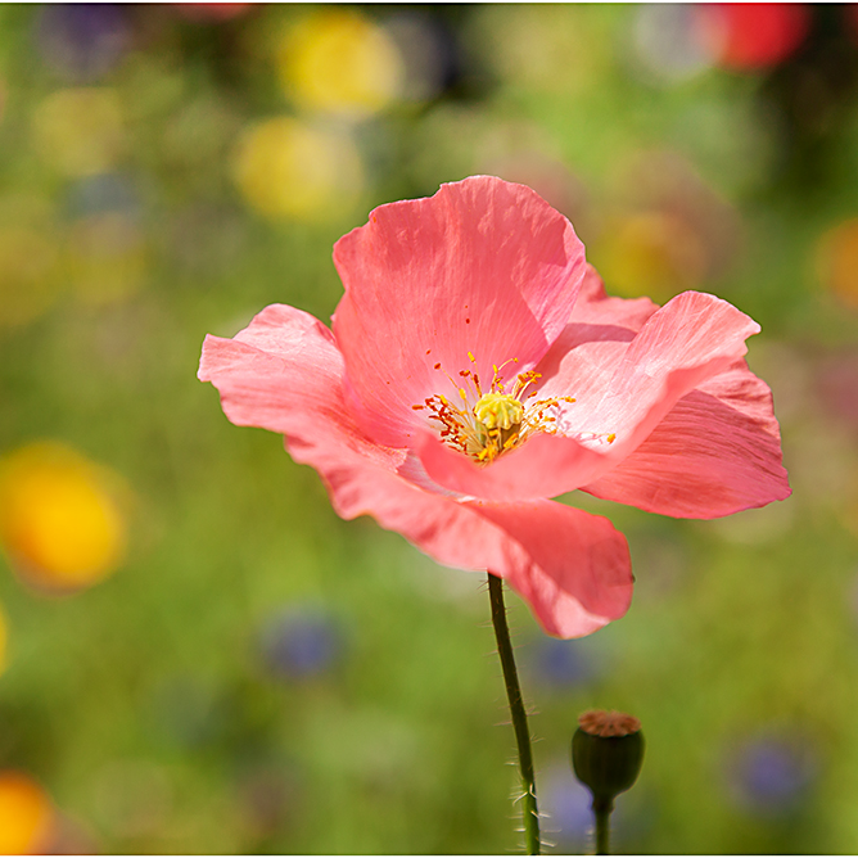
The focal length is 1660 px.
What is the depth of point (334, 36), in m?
0.67
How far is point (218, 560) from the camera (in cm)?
50.8
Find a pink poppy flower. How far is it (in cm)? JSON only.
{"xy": [506, 397], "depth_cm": 22.1}
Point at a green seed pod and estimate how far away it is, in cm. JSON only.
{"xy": [608, 754], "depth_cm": 20.1}
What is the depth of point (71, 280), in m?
0.61
